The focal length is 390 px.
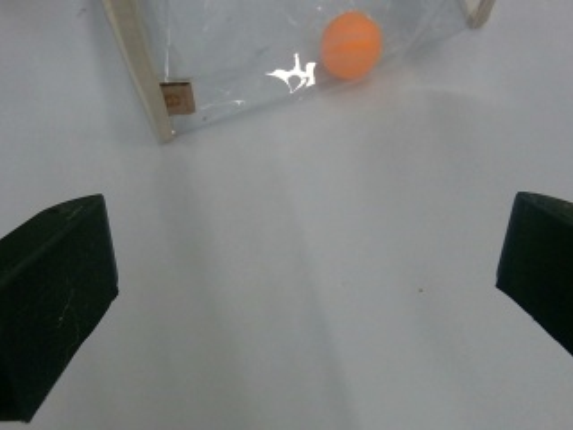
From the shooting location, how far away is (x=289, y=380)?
0.251 metres

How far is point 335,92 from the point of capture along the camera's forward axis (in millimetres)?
281

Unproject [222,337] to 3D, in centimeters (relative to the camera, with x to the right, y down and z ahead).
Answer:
(-4.2, 8.1, 25.5)

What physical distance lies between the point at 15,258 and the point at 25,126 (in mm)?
270

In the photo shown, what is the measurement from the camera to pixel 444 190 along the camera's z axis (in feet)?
0.889

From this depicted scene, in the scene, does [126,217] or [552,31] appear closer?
[126,217]

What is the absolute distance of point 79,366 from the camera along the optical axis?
0.824ft

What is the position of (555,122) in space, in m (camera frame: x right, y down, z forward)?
(0.192, -0.066, 0.279)

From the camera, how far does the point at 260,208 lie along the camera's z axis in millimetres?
269

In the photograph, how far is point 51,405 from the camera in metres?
0.247

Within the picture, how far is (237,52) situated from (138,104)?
0.081m

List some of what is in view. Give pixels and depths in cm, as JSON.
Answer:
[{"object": "ball", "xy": [351, 45], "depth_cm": 26.3}, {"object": "small tag", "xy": [174, 97], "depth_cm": 23.1}]

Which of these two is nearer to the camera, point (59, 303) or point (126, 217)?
point (59, 303)

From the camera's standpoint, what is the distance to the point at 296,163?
0.274 metres

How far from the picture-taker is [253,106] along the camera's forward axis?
27.9cm

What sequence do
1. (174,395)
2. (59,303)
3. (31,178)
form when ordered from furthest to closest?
(31,178) > (174,395) > (59,303)

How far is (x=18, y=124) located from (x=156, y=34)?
0.120m

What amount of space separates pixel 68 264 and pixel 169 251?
197 millimetres
